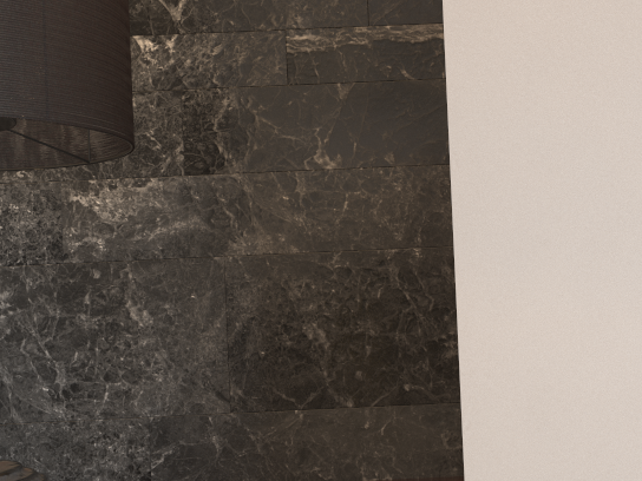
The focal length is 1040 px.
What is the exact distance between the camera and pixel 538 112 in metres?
0.88

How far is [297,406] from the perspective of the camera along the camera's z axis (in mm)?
1868

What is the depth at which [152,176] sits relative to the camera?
6.32 feet

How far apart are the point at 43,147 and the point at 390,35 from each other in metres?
0.64

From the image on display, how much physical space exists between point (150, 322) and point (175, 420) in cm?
18

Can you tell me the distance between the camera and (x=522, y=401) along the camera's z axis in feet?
2.85

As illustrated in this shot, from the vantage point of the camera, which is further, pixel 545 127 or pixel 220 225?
pixel 220 225

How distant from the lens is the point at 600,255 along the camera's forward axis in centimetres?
87

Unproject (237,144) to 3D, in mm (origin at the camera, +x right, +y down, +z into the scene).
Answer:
(-144, -171, 1908)

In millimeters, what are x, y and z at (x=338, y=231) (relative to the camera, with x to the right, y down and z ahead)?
(32, -16, 1874)

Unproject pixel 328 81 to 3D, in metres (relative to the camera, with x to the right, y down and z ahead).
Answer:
(0.02, -0.28, 1.89)

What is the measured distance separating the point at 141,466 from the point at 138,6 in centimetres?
82

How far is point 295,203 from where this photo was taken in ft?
6.19

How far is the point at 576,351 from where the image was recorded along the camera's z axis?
0.87 meters

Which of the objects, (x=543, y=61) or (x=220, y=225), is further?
(x=220, y=225)

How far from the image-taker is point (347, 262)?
187 centimetres

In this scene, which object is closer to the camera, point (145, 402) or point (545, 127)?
point (545, 127)

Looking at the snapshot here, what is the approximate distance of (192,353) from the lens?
1900 millimetres

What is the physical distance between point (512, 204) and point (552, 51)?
138 mm

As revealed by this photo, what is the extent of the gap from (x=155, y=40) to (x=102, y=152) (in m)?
0.24

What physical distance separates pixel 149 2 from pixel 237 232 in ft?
1.45
